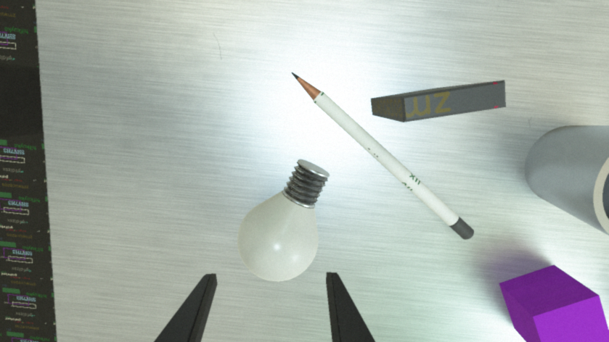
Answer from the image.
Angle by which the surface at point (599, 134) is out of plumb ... 4°
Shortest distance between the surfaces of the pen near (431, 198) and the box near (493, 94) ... 0.8 cm
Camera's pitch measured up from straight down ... 11°
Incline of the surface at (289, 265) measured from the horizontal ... 27°
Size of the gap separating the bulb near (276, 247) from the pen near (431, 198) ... 2.1 cm
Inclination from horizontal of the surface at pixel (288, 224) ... 33°
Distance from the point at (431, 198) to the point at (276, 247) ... 8.1 cm
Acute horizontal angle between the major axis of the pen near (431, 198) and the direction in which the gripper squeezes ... 42°
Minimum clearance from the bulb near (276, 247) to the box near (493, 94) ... 3.3 cm
